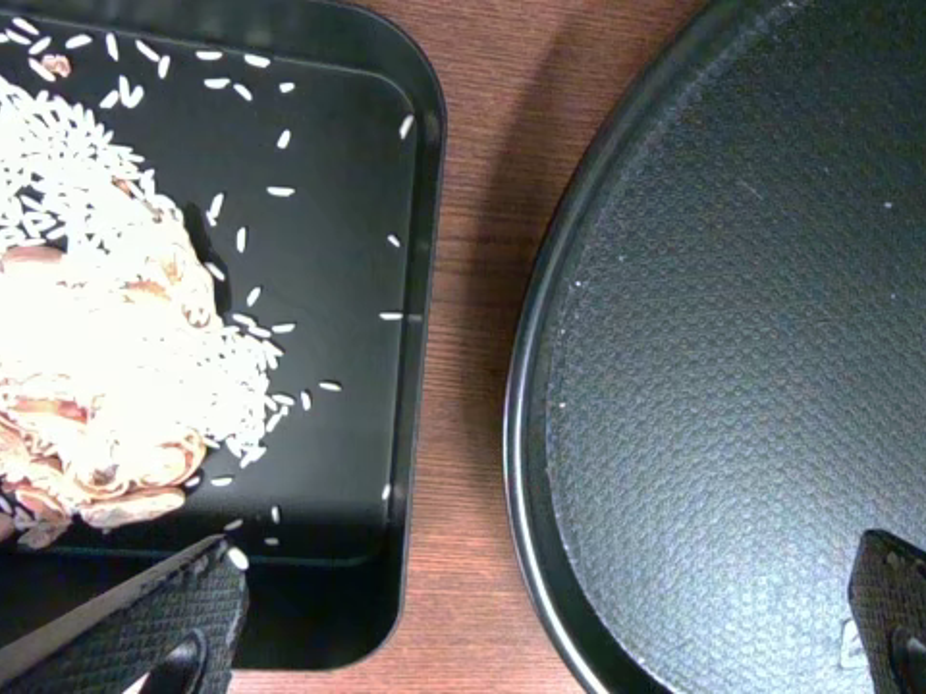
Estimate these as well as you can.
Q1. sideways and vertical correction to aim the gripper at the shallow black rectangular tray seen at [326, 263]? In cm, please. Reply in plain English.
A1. About 7.0 centimeters to the left and 1.0 centimeters up.

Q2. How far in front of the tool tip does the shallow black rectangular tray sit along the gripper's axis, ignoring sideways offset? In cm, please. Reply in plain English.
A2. Looks like 11.7 centimeters.

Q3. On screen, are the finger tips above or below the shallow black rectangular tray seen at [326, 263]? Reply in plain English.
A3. In the image, the finger tips are below the shallow black rectangular tray seen at [326, 263].

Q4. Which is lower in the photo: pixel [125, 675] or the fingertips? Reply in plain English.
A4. Pixel [125, 675] is lower in the photo.

